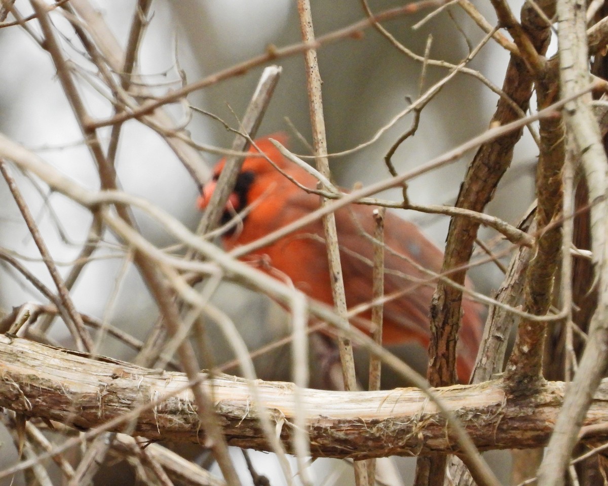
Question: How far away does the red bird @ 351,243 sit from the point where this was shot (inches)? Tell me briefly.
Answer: Relative to the camera, the red bird @ 351,243 sits at a depth of 21.1 in.

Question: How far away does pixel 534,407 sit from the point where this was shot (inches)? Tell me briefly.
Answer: Relative to the camera, pixel 534,407 sits at a depth of 13.1 in.

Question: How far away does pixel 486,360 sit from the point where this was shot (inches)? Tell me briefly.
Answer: Relative to the camera, pixel 486,360 sits at a depth of 15.1 in.

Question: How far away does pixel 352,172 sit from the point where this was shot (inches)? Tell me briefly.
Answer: Relative to the camera, pixel 352,172 sits at a depth of 25.3 in.

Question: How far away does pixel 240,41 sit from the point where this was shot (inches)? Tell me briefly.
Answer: Relative to the camera, pixel 240,41 sits at a depth of 26.0 in.

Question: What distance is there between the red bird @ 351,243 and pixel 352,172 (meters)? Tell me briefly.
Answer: Going straight from the red bird @ 351,243 to pixel 352,172 covers 0.114 m.

